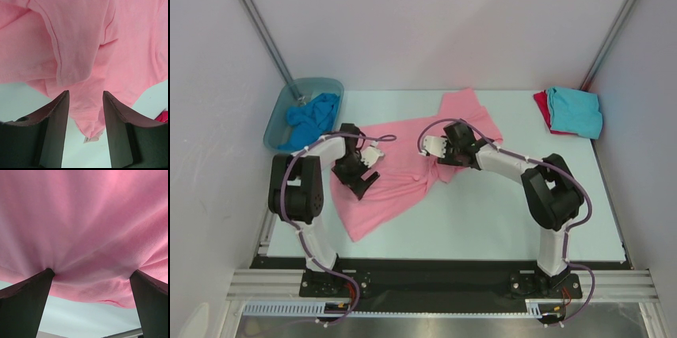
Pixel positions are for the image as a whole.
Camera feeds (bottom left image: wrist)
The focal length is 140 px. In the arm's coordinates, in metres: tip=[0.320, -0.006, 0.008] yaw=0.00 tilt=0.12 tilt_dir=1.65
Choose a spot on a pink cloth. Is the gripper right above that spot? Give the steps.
Pink cloth: at (89, 222)
Spot straight below the gripper: (88, 270)
Offset right in the image ~ 0.001 m
Offset up in the image ~ 0.054 m
Image right, in the arm's axes = (cos(yaw), sin(yaw)) = (cos(0.00), sin(0.00)) = (1.000, 0.000)
Image up, in the arm's axes = (-sin(yaw), cos(yaw)) = (0.000, 1.000)
Move = offset right * image right + offset up * image up = 0.001 * (1.000, 0.000) + 0.054 * (0.000, 1.000) = (0.001, 0.054) m
Target = tip + move = (0.320, -0.006) + (0.001, 0.054) = (0.321, 0.048) m
Length of the move = sqrt(0.001**2 + 0.054**2) = 0.054 m
Lined up (within 0.02 m)? 0.054 >= 0.02, so no
